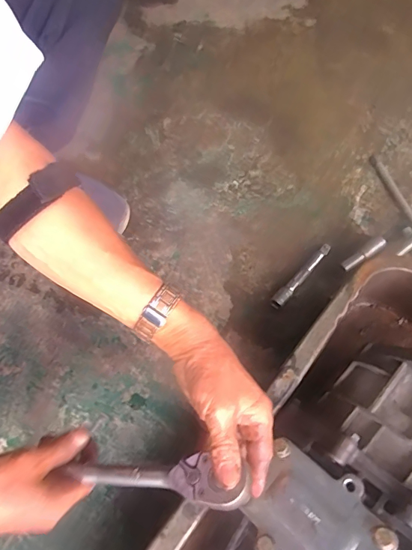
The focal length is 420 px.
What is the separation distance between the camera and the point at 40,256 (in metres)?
0.336

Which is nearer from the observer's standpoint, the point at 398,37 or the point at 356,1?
the point at 398,37

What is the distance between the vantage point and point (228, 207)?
25.70 inches

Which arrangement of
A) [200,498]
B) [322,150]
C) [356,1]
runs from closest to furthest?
[200,498] → [322,150] → [356,1]

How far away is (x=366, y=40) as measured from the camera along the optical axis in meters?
0.810

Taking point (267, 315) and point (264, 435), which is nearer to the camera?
point (264, 435)

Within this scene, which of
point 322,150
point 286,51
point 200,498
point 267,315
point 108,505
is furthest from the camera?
point 286,51

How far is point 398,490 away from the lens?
361mm

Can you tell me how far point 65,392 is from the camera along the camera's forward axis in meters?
0.546

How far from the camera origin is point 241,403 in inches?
12.99

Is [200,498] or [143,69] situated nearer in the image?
[200,498]

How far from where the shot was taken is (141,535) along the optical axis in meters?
0.487

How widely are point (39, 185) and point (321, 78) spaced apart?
0.531 metres

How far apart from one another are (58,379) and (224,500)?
0.314m

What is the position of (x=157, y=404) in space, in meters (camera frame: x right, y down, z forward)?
(-0.063, 0.168, 0.543)

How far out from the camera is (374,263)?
521 millimetres

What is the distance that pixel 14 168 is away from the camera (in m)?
0.311

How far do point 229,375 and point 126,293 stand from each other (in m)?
0.107

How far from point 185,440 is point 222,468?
22.0 centimetres

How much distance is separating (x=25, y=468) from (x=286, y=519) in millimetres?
223

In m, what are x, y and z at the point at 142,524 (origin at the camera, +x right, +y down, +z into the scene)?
(-0.074, 0.292, 0.490)

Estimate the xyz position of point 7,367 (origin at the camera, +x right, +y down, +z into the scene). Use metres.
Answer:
(-0.263, 0.122, 0.554)

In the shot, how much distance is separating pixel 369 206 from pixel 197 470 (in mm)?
502
